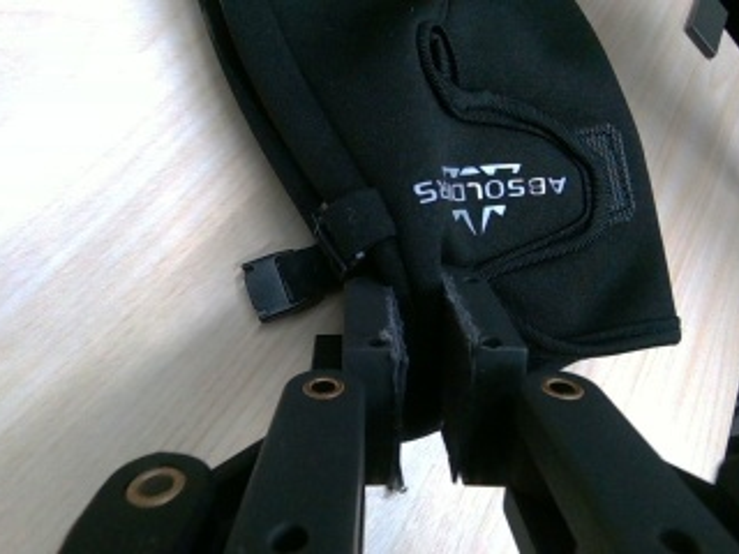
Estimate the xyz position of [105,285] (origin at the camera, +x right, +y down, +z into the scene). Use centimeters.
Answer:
(-5.3, 0.2, 10.1)

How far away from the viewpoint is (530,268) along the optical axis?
0.345 ft

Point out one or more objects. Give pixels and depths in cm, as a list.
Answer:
- glove (525, 116): 11.0 cm
- small black clip (282, 282): 11.0 cm

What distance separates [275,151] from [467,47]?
0.05 metres

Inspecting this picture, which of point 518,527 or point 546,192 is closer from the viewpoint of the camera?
point 518,527

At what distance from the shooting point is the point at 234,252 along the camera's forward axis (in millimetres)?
115

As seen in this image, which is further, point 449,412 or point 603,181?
point 603,181

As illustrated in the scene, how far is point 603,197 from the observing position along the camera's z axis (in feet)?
0.38

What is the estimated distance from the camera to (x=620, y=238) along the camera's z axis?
0.12 meters

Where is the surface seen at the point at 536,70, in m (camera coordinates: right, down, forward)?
(0.040, -0.050, 0.120)

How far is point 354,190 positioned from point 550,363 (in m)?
0.06

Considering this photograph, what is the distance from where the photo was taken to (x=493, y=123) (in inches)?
4.21

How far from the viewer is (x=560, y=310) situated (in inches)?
4.33

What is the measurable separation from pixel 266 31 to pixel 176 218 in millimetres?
44

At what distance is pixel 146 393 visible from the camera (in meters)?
0.10

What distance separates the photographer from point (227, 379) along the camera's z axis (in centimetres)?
10.8

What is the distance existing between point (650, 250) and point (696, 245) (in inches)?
4.30

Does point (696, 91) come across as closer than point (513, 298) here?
No
